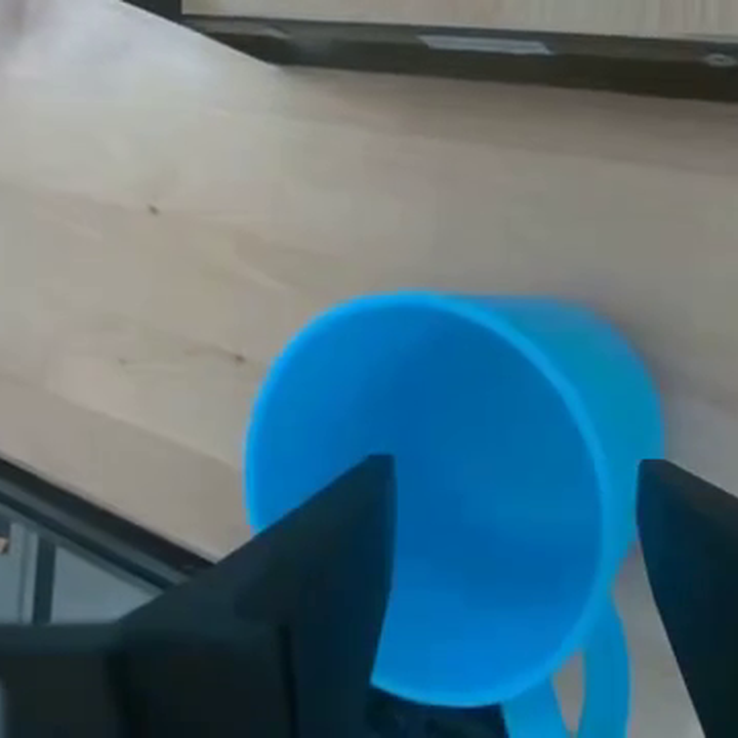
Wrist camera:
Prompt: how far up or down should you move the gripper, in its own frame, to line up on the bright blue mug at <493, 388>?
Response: 2.3 cm down.

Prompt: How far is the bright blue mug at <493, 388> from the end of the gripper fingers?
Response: 9.8 cm.

